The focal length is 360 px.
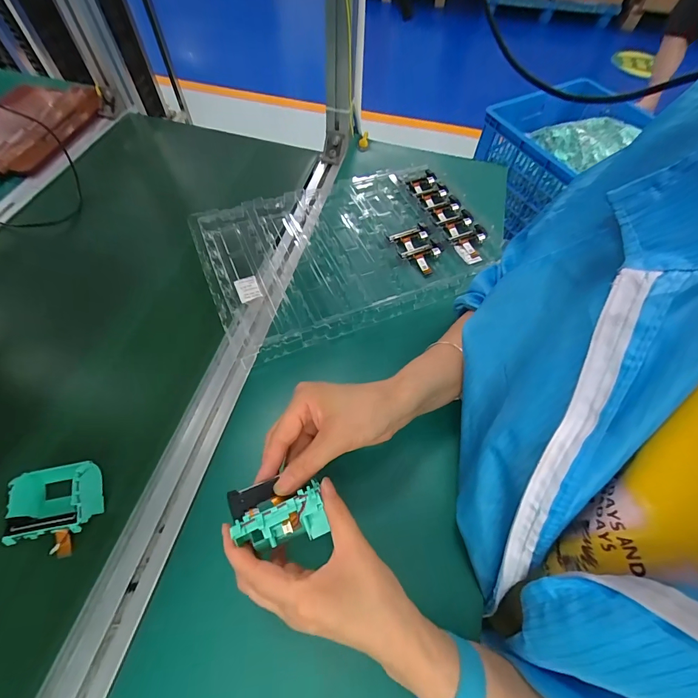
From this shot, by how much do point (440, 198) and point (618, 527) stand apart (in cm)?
55.7

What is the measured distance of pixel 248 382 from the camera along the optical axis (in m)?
0.44

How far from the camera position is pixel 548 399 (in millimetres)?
229

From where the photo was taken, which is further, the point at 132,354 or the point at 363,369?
the point at 132,354

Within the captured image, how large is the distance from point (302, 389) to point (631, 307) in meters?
0.23

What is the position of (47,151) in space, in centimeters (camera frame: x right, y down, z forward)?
(-52.8, -34.5, 62.4)

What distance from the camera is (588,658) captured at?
0.20m

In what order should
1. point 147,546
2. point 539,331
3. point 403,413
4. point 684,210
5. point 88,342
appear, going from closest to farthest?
1. point 684,210
2. point 539,331
3. point 403,413
4. point 147,546
5. point 88,342

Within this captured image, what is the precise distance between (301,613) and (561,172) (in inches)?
51.35

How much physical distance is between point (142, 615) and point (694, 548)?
0.41 m

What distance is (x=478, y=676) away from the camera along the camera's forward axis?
0.25m

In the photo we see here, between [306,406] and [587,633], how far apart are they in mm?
221

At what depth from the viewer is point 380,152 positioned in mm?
666

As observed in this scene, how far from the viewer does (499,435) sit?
0.872 ft

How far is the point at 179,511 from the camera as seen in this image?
371 mm

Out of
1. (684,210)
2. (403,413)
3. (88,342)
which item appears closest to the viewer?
(684,210)

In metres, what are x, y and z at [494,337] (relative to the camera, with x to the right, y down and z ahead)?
(0.126, -0.010, 0.310)

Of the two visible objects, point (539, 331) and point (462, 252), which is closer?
point (539, 331)

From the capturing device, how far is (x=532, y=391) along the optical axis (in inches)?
9.79

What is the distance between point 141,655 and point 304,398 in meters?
0.27

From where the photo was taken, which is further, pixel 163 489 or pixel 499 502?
pixel 163 489

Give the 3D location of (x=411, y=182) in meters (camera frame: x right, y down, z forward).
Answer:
(0.110, -0.295, 0.634)

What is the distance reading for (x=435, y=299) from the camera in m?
0.51
